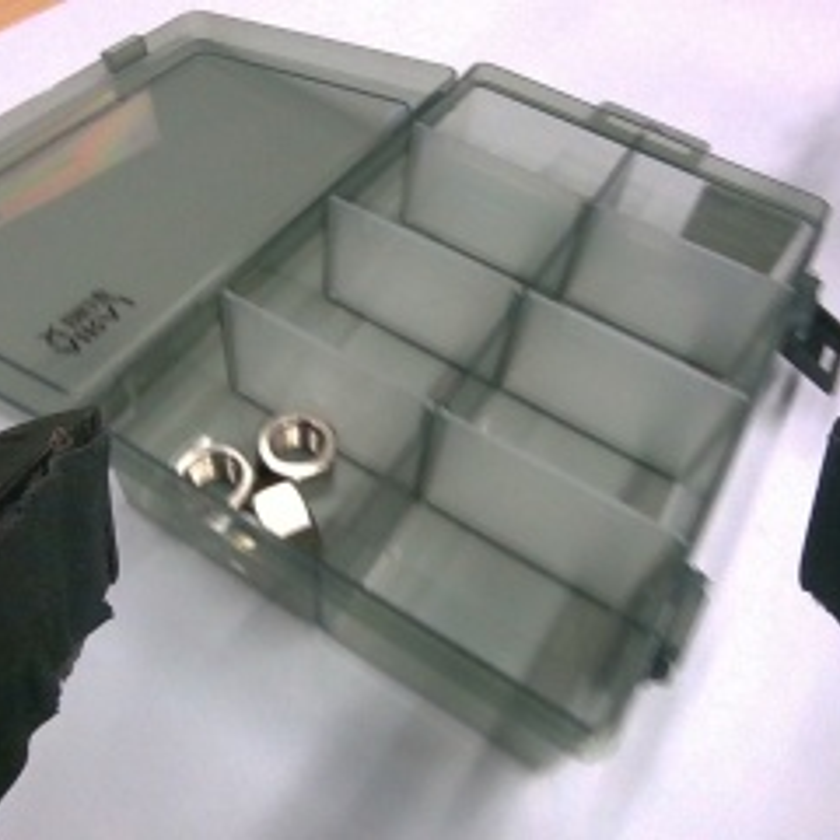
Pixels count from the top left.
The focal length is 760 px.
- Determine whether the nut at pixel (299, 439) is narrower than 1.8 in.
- yes
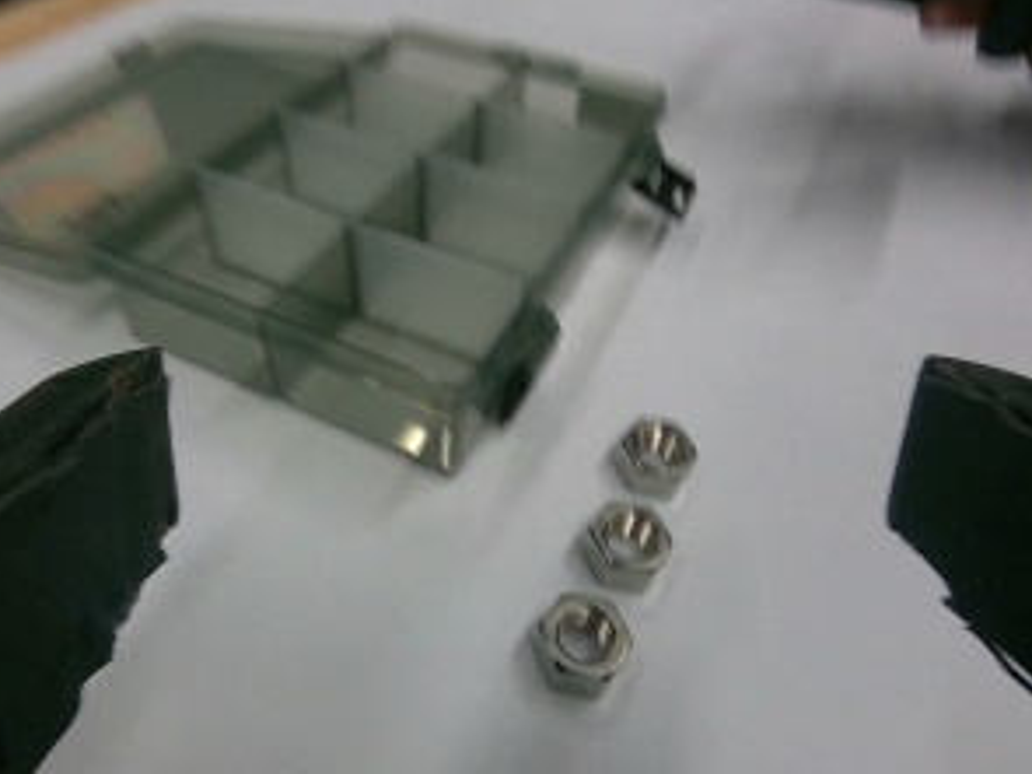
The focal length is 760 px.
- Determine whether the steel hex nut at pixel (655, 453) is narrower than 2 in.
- yes
